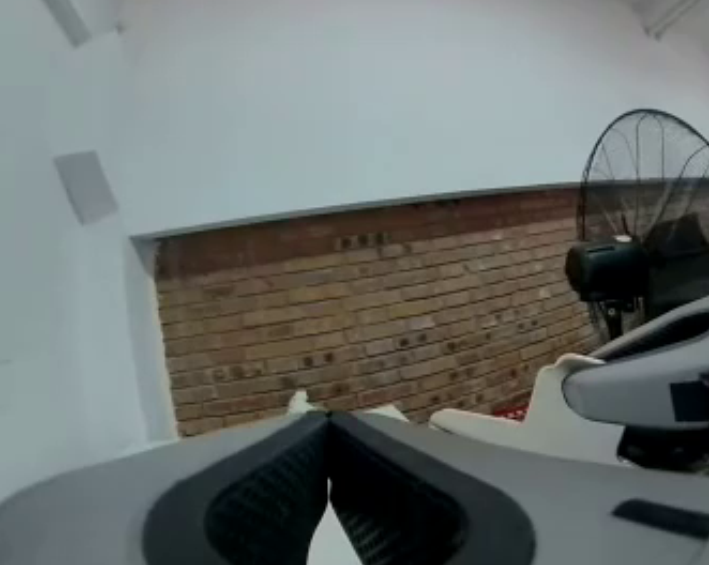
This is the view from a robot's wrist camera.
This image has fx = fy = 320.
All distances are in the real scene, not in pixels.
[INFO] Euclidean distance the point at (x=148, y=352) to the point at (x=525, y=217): 65 inches
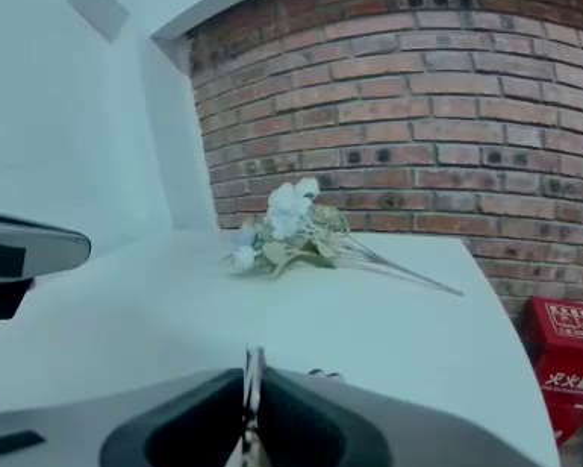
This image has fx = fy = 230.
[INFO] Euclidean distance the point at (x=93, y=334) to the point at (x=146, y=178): 23 inches
